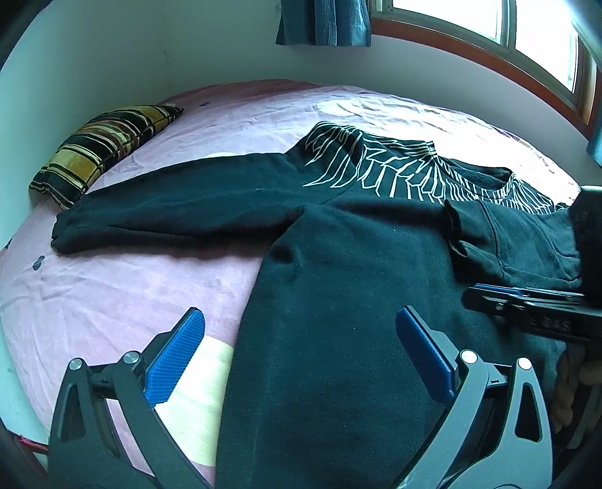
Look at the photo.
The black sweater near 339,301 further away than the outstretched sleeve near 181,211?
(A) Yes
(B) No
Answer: B
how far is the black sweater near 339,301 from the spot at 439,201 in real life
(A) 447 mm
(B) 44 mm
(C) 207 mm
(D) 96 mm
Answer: C
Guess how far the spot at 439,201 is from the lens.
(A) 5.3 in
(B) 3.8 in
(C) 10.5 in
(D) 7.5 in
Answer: C
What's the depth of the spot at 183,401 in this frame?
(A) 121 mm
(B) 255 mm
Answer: A
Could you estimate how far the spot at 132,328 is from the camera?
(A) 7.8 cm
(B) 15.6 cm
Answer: B
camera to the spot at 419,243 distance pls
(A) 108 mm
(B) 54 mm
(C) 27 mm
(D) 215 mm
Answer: D
